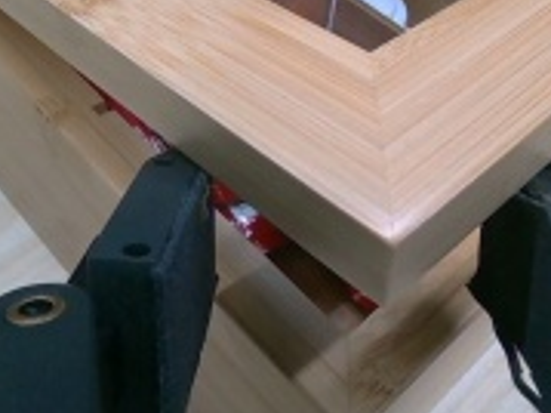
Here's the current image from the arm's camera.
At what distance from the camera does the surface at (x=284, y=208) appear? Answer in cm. That's 8.1 cm.
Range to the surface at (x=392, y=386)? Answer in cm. 9.1 cm.
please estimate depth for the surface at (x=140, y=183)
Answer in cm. It's about 8.9 cm away.
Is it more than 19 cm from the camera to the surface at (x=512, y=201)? No.
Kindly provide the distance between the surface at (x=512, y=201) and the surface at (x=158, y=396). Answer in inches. Close to 2.0 in.
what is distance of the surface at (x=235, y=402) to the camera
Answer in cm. Close to 12.7 cm.
